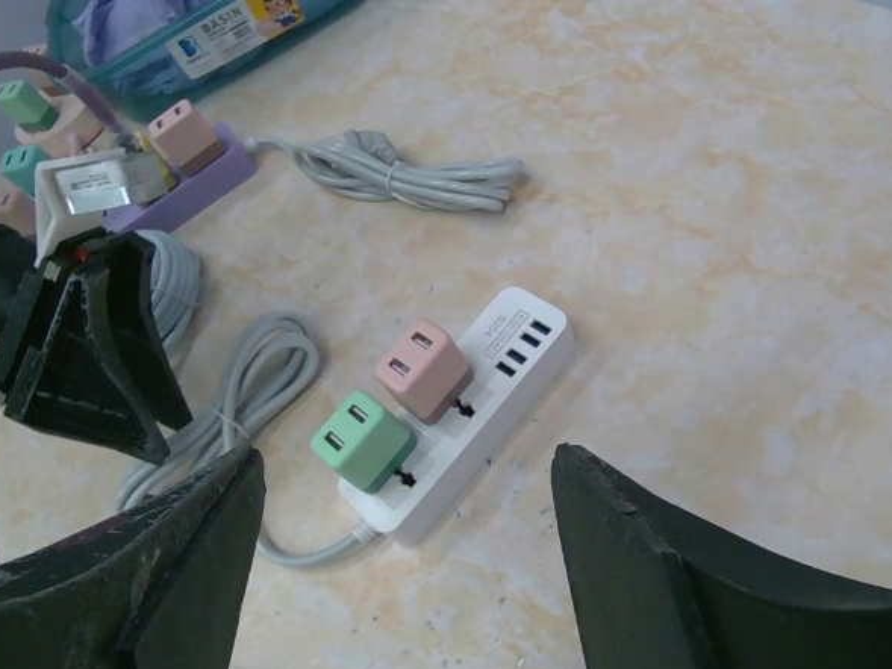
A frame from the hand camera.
Would a right-to-left scan of this photo reach the green plug @ <364, 442> before the white power strip? No.
Which way would a fan aimed from the white power strip at the green plug @ <364, 442> push the air, right or left as seen by the camera? Left.
